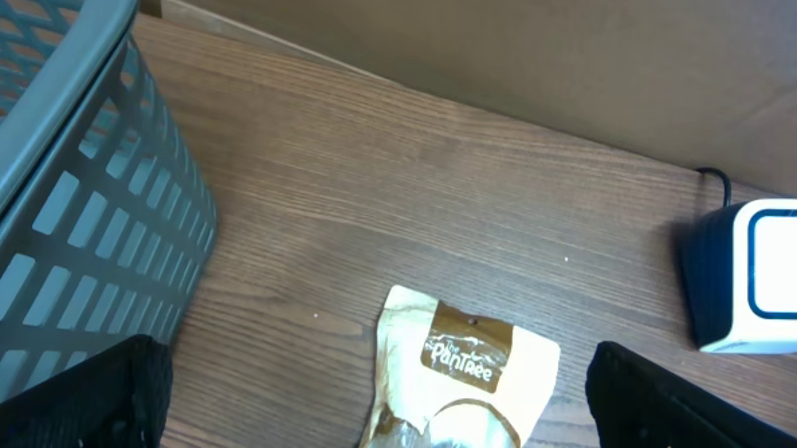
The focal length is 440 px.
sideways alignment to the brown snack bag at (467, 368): Right 76 millimeters.
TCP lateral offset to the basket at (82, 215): Left 128 millimeters.
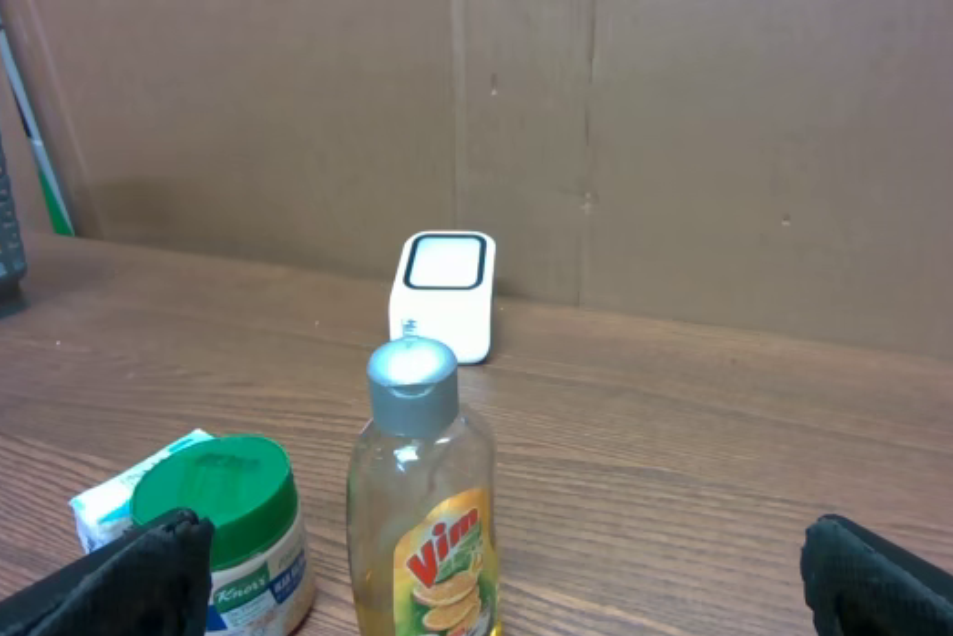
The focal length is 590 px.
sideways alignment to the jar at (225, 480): Left 134 millimeters.
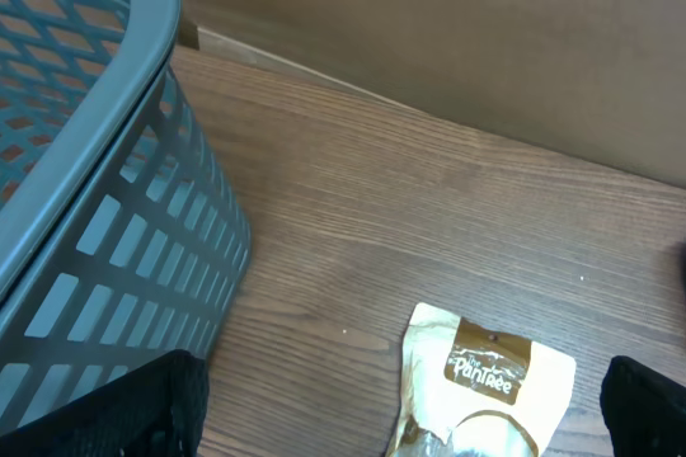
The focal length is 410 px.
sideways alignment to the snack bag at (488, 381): Right 77 millimeters.
